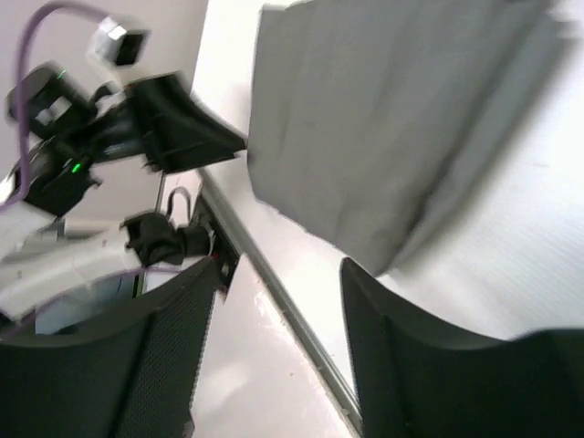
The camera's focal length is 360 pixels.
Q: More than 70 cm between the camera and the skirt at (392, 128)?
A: No
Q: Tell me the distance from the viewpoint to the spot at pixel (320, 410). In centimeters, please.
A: Roughly 43.8 cm from the viewpoint.
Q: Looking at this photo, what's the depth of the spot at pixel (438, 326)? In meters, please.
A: The depth is 0.079 m.
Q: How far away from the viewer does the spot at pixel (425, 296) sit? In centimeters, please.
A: 31.5 cm, roughly.
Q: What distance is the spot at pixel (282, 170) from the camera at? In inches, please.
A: Its depth is about 15.0 in.
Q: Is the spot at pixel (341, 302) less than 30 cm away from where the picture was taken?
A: No
